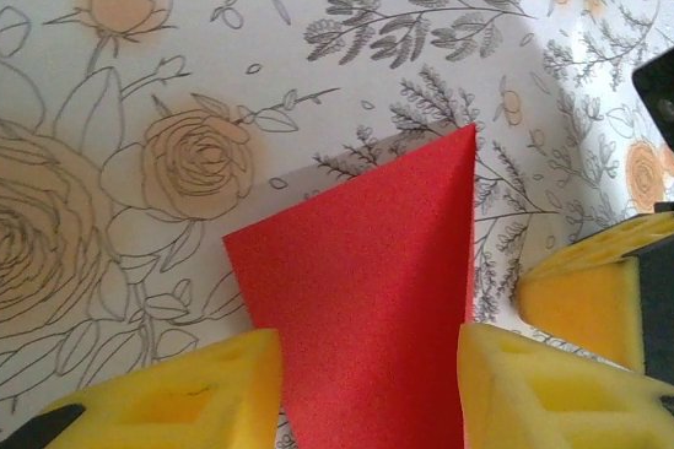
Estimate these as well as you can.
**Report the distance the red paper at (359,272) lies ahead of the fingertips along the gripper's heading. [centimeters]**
~3.5 cm

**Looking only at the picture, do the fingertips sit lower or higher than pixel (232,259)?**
lower

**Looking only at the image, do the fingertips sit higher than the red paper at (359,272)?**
no

